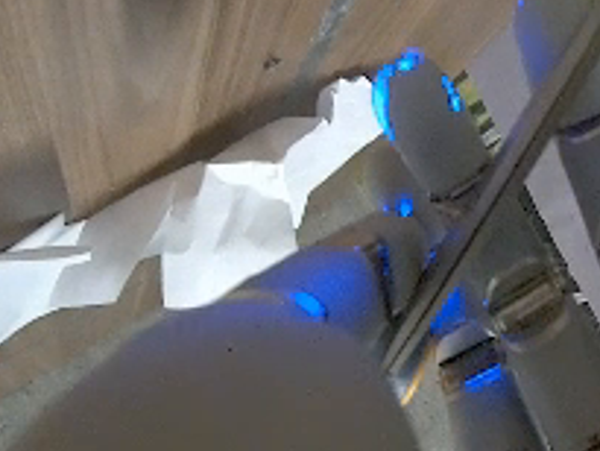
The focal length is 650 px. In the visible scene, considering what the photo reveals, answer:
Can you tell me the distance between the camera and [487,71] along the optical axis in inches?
26.50

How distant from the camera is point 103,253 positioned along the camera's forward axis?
0.421 meters

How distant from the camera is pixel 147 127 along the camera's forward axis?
370 millimetres

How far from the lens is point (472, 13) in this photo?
1.680 ft

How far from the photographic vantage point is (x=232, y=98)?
1.307 ft

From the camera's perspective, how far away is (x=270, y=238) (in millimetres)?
410

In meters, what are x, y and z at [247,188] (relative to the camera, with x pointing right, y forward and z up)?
(-0.025, 0.410, 0.019)

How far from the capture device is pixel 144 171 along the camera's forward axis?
431 millimetres

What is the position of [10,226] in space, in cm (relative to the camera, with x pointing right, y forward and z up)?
(-13.3, 39.4, -0.3)

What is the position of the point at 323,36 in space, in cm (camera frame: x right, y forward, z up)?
(1.7, 38.5, 9.6)

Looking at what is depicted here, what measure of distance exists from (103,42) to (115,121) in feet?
0.234

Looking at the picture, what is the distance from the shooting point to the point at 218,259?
413mm

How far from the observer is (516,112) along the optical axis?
0.652 m
